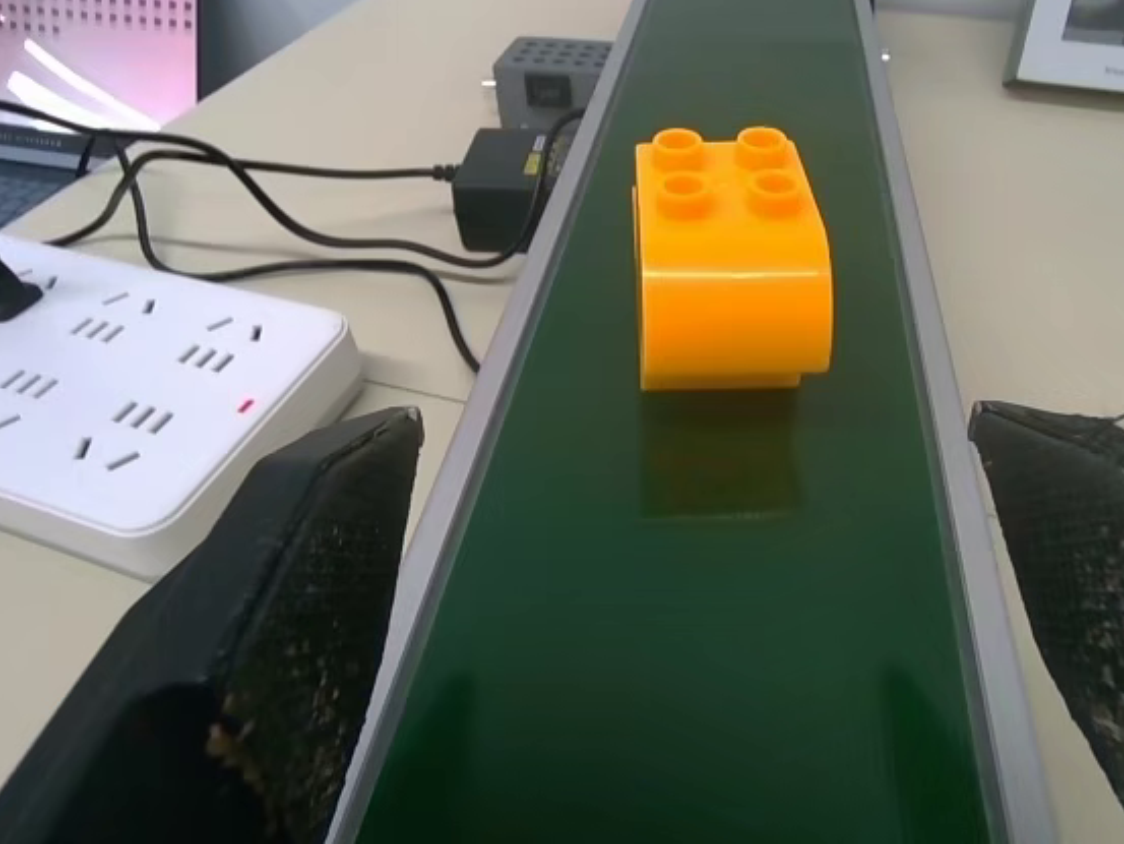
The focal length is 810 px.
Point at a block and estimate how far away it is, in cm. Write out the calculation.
Location: (730, 261)
Edge pixels: (638, 261), (829, 255)
Apparent span = √((829 − 638)² + (261 − 255)²) = 191 px
Real span ≈ 3.2 cm
Depth = focal length × real span / apparent span = 810 × 3.2 / 191 = 13.6 cm
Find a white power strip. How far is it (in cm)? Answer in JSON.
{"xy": [129, 379], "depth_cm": 24.6}
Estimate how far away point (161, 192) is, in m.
0.373
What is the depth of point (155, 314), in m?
0.269
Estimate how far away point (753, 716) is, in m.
0.108
